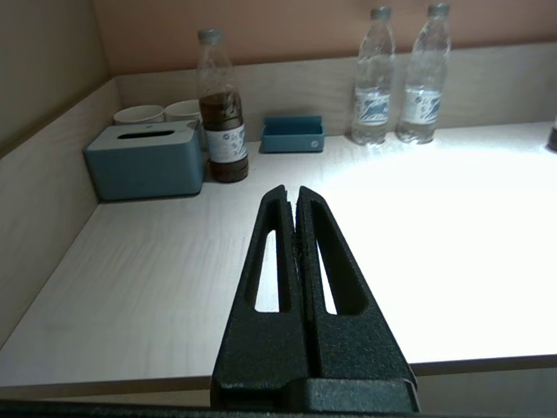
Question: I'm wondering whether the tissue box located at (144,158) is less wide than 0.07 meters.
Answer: No

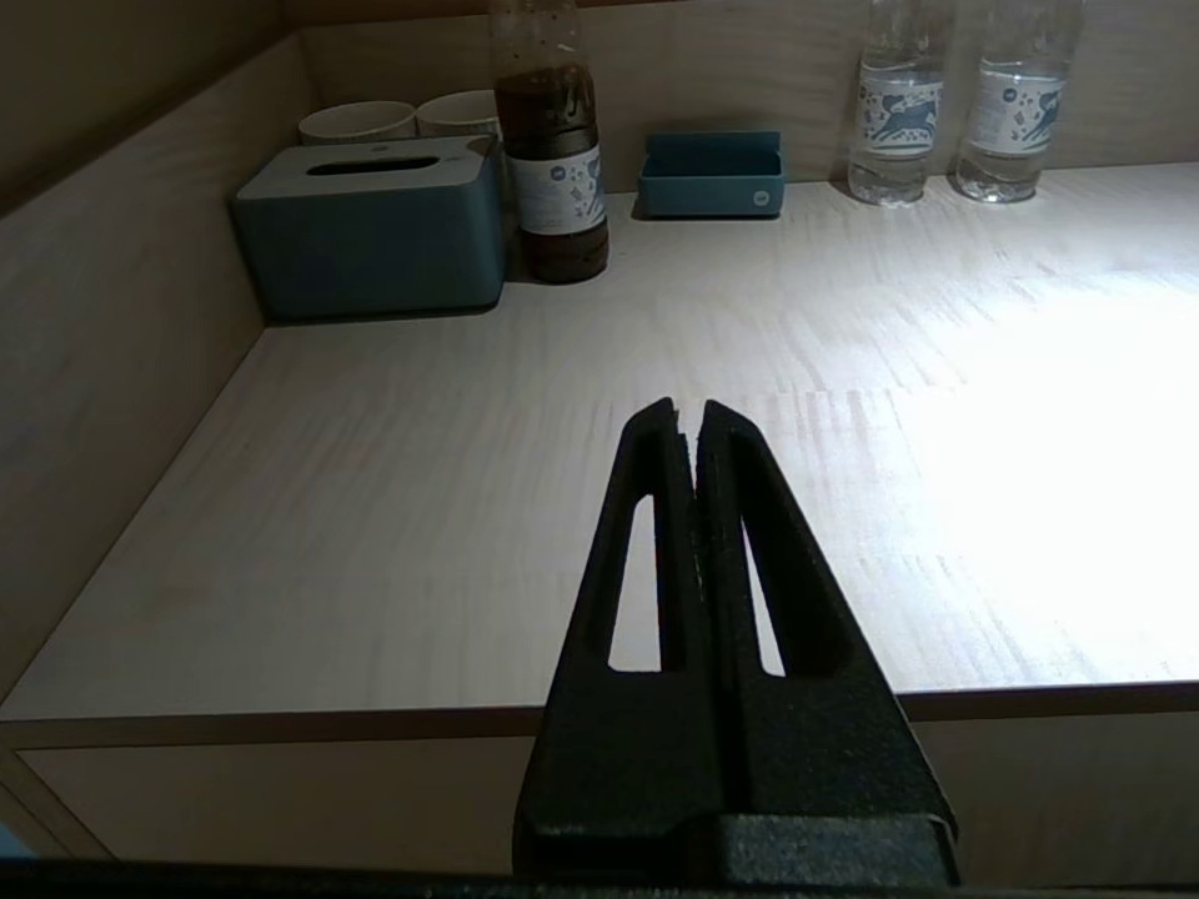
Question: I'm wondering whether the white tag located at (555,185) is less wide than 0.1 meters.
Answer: Yes

